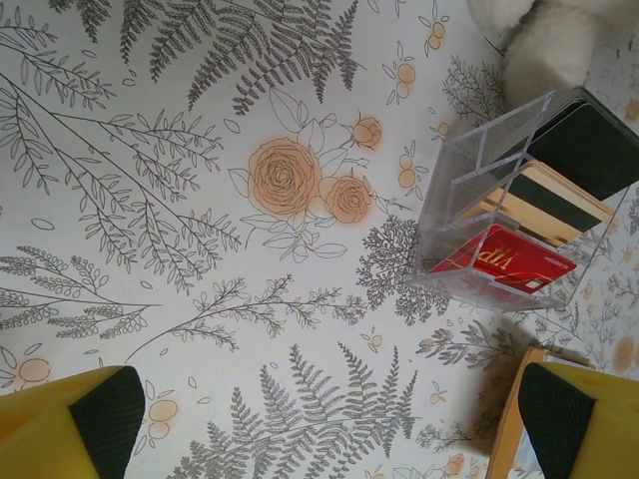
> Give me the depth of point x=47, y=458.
0.06 meters
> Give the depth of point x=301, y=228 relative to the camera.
0.21 meters
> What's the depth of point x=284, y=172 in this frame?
0.20 meters
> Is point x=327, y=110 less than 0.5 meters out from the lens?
yes
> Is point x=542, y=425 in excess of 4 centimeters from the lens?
yes
